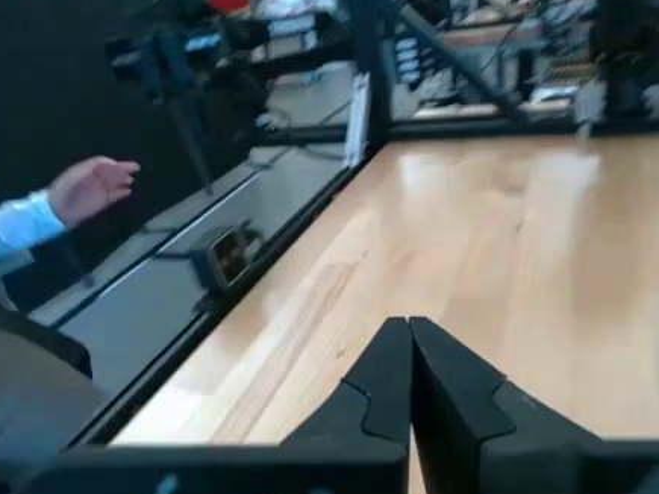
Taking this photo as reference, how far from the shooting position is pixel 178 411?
0.34m

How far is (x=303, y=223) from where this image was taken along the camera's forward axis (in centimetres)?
57.7

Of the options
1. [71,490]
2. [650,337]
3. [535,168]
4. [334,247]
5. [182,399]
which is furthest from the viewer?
[535,168]

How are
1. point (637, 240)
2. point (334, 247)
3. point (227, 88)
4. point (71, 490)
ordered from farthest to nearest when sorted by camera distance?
point (227, 88), point (334, 247), point (637, 240), point (71, 490)

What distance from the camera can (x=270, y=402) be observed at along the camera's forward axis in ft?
1.07

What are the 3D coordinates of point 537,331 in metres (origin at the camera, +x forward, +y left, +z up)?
(0.334, -0.146, -0.059)

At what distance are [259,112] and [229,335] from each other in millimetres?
648

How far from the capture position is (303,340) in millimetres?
380

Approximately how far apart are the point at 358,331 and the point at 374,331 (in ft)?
0.04

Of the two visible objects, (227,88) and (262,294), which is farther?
(227,88)

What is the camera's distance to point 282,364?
1.179 feet

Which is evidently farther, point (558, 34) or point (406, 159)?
point (406, 159)

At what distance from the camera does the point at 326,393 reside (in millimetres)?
323

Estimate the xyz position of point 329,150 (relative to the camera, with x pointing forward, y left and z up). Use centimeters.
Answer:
(82.8, -0.1, 16.1)

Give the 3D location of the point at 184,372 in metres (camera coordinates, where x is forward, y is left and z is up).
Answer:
(0.375, 0.109, -0.094)

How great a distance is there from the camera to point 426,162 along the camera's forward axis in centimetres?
67.9

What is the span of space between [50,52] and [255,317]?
66.69 inches

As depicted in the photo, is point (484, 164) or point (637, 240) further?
point (484, 164)

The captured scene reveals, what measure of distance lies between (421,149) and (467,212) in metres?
0.25

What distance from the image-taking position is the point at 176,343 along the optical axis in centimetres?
41.0

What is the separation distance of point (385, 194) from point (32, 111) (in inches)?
60.37

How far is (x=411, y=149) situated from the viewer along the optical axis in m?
0.75

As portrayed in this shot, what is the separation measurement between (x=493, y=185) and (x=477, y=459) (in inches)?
21.51
